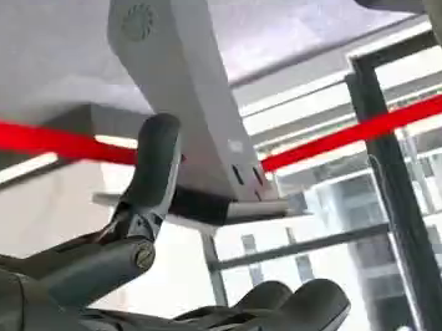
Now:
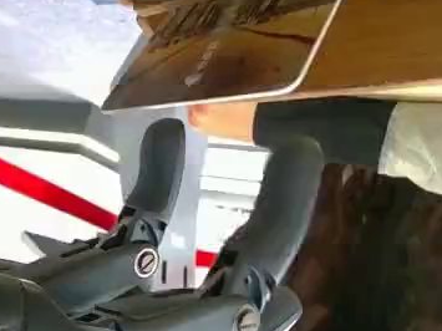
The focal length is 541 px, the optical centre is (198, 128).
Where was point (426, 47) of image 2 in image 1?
out of view
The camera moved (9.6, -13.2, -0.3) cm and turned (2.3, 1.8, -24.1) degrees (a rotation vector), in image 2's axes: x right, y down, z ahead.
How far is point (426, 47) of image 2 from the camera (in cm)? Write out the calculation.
Same point in image 1: out of view, so can't triangulate
Depth ≈ 12.1 cm
